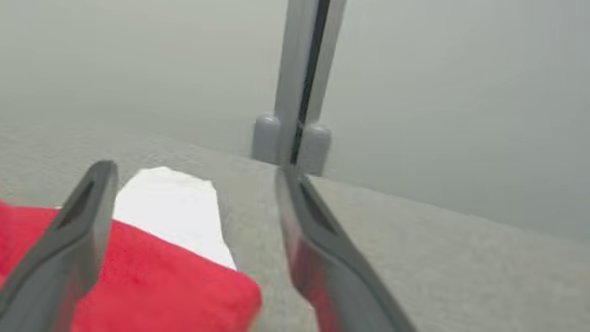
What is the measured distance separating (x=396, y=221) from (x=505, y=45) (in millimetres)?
292

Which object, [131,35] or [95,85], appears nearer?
[131,35]

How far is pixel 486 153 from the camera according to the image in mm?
562

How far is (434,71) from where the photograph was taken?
1.689ft

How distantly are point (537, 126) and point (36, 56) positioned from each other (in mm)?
726

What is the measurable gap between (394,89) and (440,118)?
66 millimetres

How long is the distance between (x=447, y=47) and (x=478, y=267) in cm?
30.1

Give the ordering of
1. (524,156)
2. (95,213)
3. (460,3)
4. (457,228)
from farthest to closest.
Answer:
(524,156), (460,3), (457,228), (95,213)

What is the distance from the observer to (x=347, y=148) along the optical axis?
0.60 metres

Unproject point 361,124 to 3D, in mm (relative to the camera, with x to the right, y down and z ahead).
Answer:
(85, -56, 577)

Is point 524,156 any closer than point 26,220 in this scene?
No

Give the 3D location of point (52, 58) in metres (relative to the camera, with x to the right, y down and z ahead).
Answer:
(-0.402, -0.181, 0.614)

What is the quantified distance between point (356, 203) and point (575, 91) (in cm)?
33.2

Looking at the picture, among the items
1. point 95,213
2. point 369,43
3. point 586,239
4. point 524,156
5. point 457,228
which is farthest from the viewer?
point 586,239

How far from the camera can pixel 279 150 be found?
0.61 meters

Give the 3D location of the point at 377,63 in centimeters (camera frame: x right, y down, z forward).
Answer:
(9.6, -12.4, 52.3)

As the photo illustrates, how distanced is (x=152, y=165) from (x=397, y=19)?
33.4 cm

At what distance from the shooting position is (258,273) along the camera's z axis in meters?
0.23

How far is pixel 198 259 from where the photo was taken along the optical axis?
0.20 m

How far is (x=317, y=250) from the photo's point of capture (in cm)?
8.5

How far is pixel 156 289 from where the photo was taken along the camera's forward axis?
0.18m

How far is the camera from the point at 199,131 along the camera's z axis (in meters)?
0.63

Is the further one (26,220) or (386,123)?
(386,123)
